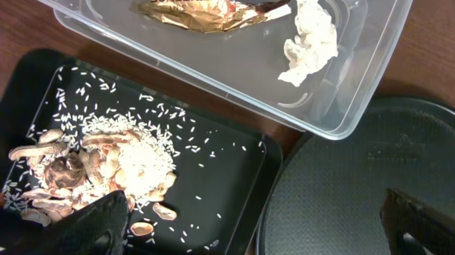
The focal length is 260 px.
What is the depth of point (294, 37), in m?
0.292
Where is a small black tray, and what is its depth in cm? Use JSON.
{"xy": [234, 180], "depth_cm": 31.2}
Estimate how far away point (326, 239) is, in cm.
33.1
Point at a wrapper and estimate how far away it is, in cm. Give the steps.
Pixel: (202, 14)
Opposite edges: (139, 12), (282, 16)
Apparent span = √((282 - 139)² + (16 - 12)²) = 143 px
Actual span ≈ 15.6 cm
Depth = focal length · actual span / apparent span = 260 · 15.6 / 143 = 28.4 cm
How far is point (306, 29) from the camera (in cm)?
27.2
